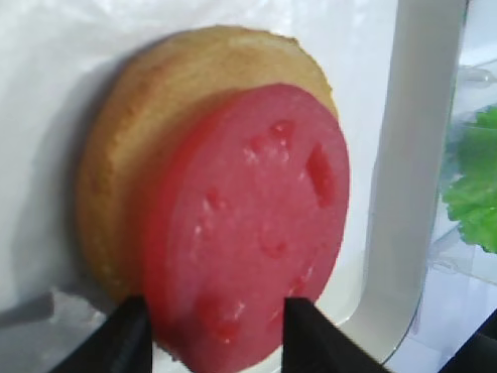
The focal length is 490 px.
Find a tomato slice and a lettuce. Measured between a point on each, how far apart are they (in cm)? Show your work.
Tomato slice: pixel (243, 227), depth ≈ 12.4 cm
Lettuce: pixel (492, 199), depth ≈ 29.0 cm
Difference across the image ≈ 15.4 cm
Depth difference = 29.0 - 12.4 = 16.6 cm
Total distance = sqrt(difference across the image^2 + depth difference^2) = sqrt(15.4^2 + 16.6^2) = 22.6 cm
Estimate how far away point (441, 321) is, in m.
0.369
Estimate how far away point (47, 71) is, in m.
0.110
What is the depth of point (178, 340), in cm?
11.9
